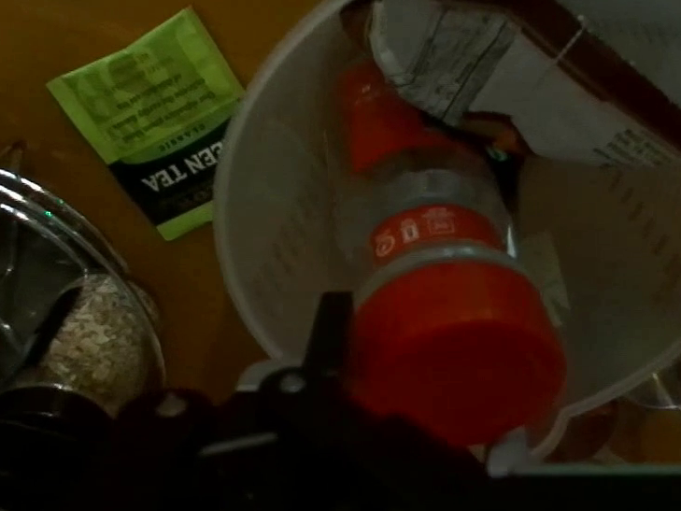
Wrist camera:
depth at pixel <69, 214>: 29.3 cm
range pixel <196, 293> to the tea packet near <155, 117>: 8.5 cm
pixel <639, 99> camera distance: 16.8 cm
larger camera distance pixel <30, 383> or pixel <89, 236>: pixel <89, 236>
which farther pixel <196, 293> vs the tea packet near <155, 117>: pixel <196, 293>
